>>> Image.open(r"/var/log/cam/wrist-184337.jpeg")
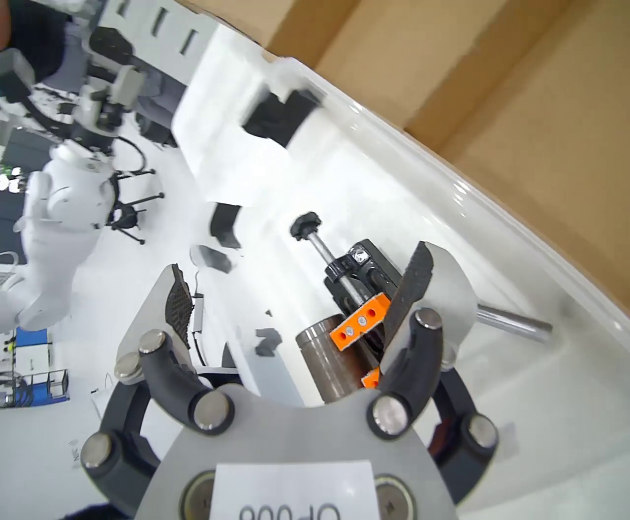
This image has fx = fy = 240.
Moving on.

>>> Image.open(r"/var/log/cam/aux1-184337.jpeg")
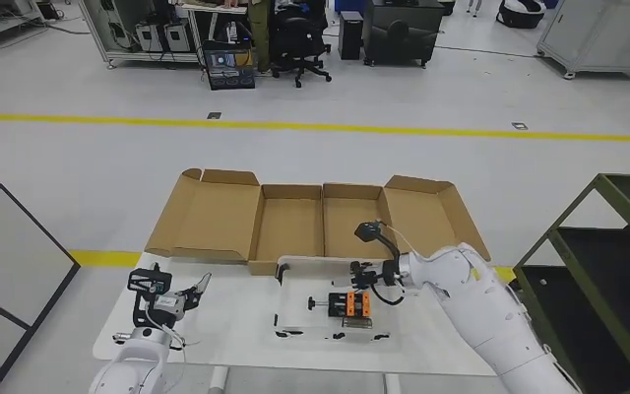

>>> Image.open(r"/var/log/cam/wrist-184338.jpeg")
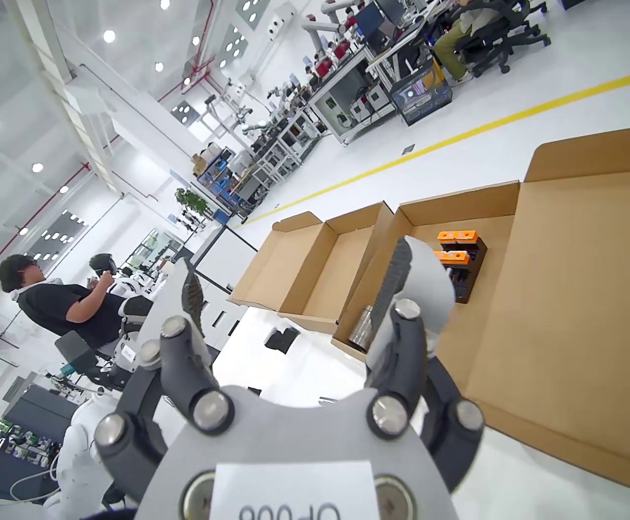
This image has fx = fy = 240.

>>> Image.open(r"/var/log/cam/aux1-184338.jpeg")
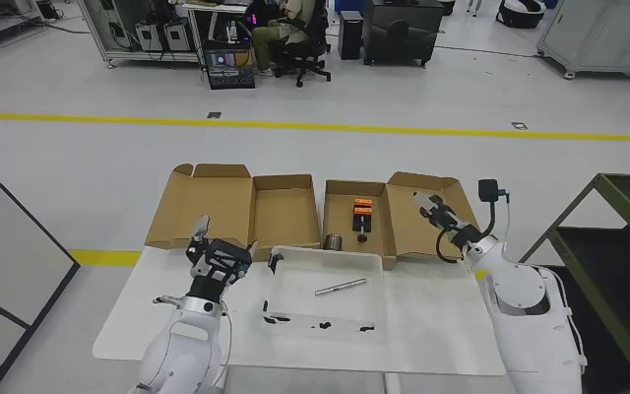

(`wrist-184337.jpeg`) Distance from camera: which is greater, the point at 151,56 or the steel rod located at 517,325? The point at 151,56.
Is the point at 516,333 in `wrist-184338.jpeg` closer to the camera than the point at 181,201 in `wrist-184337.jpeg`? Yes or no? Yes.
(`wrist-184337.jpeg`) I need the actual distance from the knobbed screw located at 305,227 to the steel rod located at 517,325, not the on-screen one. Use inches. 6.7 inches.
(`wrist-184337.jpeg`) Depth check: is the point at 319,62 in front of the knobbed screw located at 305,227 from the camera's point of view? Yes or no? No.
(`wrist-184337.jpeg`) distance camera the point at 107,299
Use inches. 110.0 inches.
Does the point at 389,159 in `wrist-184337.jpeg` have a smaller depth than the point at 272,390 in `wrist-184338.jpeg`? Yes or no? Yes.
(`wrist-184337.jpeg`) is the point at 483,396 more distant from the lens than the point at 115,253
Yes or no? No.
